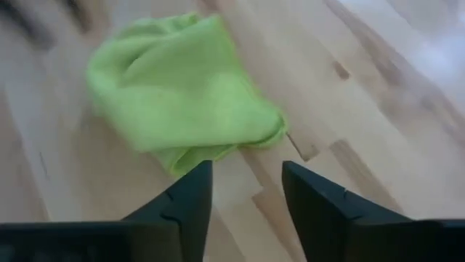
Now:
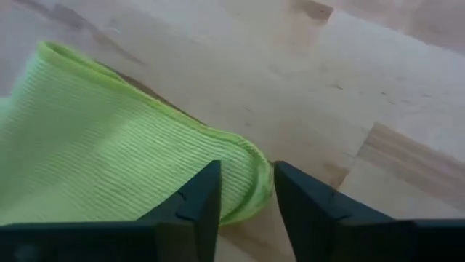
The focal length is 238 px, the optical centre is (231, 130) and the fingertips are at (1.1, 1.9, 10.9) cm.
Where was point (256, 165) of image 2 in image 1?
[282, 124]
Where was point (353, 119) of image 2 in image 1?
[335, 130]
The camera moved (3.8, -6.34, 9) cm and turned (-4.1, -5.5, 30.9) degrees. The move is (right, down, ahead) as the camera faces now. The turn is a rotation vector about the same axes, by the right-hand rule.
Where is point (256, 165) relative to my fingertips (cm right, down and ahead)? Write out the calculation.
In image 1: (282, 124)
Lens distortion: small
Without the rotation = (282, 124) rotated by (4.1, 5.5, -30.9) degrees = (291, 75)
Parallax in y = 75 − 165 = -90 px
Pixels from centre = 75 − 130 = -55 px
Depth = (focal length × move down − pixels from centre × move ahead) ÷ parallax = (238 × (-6.34) − (-55) × 9) ÷ (-90) = (-1508.92 − (-495)) ÷ (-90) = -1013.92 ÷ (-90) = 11.3 cm
Right of the camera = (x − centre x) × depth ÷ focal length = (256 − 231) × 11.3 ÷ 238 = 1.2 cm
Down from the camera = (y − centre y) × depth ÷ focal length = (165 − 130) × 11.3 ÷ 238 = 1.7 cm
Offset = (right, down, depth) − fingertips = (1.2, 1.7, 11.3) − (1.1, 1.9, 10.9) = (0.1, -0.2, 0.4) cm
Would closing now pinch that exact spot? yes
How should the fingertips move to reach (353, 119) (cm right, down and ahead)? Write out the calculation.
In image 1: (335, 130)
Lens distortion: small
Without the rotation = (335, 130) rotated by (4.1, 5.5, -30.9) degrees = (343, 51)
Parallax in y = 51 − 119 = -68 px
Pixels from centre = 51 − 130 = -79 px
Depth = (focal length × move down − pixels from centre × move ahead) ÷ parallax = (238 × (-6.34) − (-79) × 9) ÷ (-68) = (-1508.92 − (-711)) ÷ (-68) = -797.92 ÷ (-68) = 11.7 cm
Right of the camera = (x − centre x) × depth ÷ focal length = (353 − 231) × 11.7 ÷ 238 = 6.0 cm
Down from the camera = (y − centre y) × depth ÷ focal length = (119 − 130) × 11.7 ÷ 238 = -0.5 cm
Offset = (right, down, depth) − fingertips = (6.0, -0.5, 11.7) − (1.1, 1.9, 10.9) = (4.9, -2.4, 0.8) cm
Would closing now pinch that exact spot? no
